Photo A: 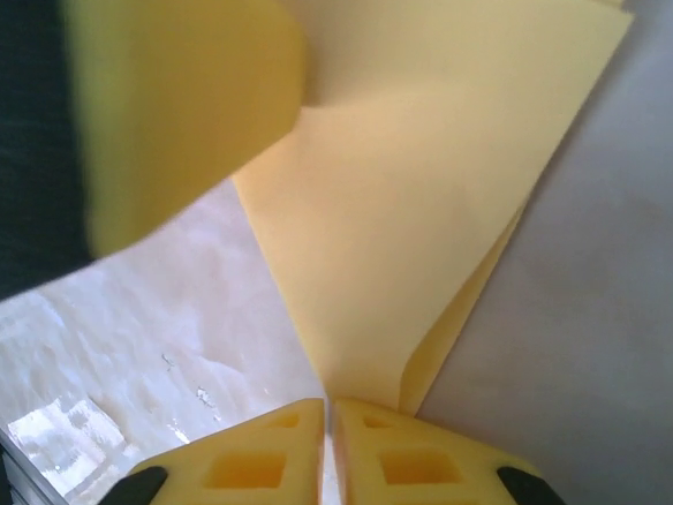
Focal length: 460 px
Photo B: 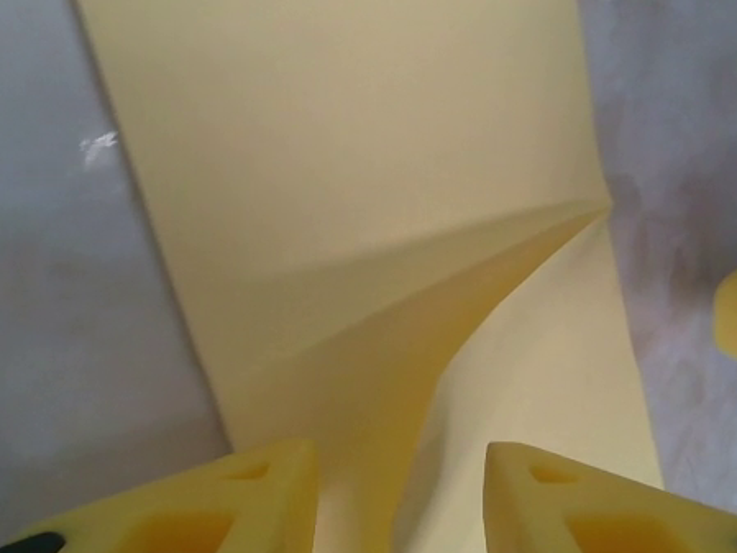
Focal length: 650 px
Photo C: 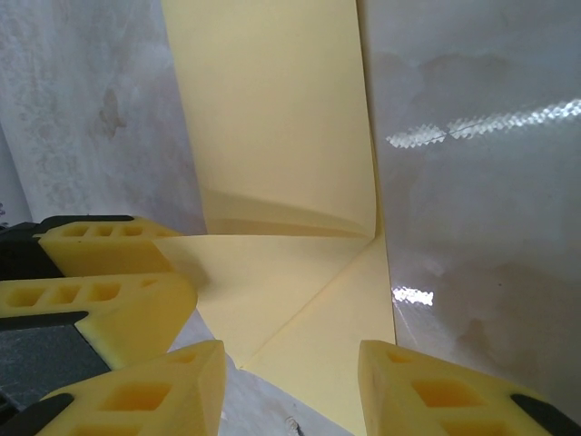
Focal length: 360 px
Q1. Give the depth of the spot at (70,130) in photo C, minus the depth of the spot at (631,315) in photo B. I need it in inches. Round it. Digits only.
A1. 6

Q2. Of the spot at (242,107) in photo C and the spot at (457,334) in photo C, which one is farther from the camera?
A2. spot at (242,107) in photo C

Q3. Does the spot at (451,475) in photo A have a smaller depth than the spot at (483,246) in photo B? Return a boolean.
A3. True

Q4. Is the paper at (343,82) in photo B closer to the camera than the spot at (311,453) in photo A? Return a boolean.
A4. False

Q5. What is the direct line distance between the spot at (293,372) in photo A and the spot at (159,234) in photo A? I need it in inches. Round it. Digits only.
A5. 2

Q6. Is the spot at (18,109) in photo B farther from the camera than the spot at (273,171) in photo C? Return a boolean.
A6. False

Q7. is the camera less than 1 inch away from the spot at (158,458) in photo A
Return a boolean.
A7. False

